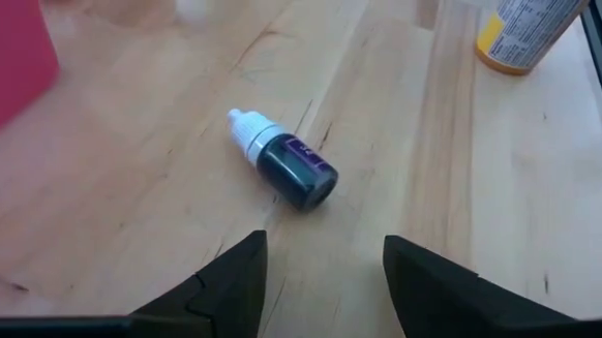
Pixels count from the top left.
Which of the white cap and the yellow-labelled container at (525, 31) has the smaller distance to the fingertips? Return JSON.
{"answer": "white cap"}
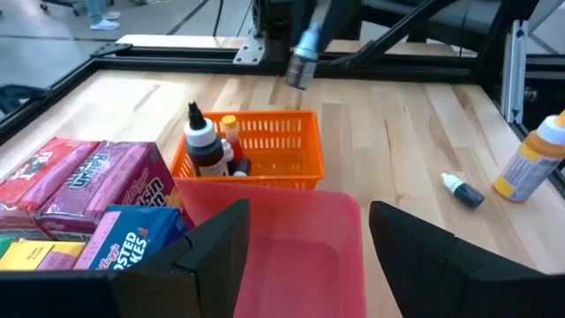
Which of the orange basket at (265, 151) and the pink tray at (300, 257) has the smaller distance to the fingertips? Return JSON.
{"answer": "pink tray"}
